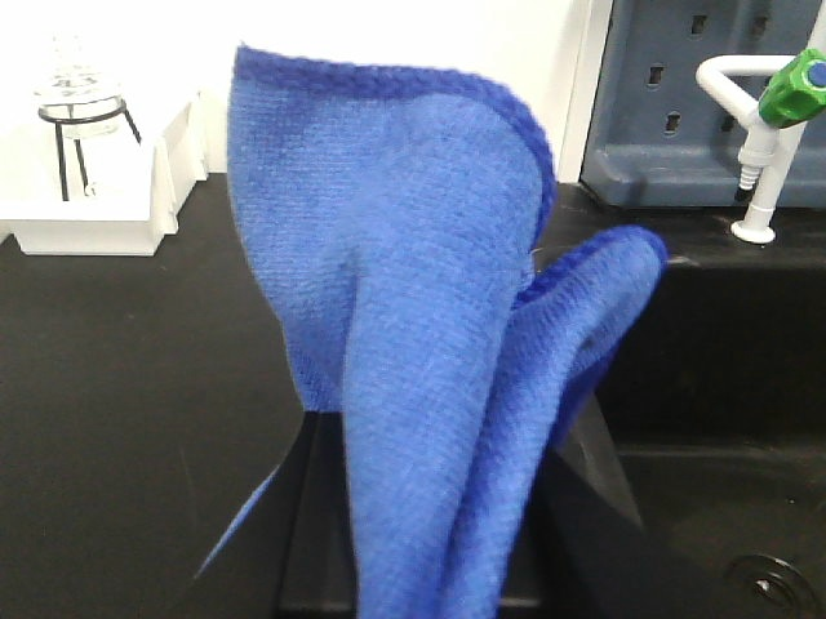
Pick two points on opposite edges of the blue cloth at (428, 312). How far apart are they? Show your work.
Real size ≈ 7.0 cm
Endpoints: (289, 356), (661, 241)
Apparent size = √((661 − 289)² + (356 − 241)²) = 389 px
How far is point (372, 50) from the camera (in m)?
0.735
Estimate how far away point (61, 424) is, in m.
0.449
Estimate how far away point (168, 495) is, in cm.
40.3
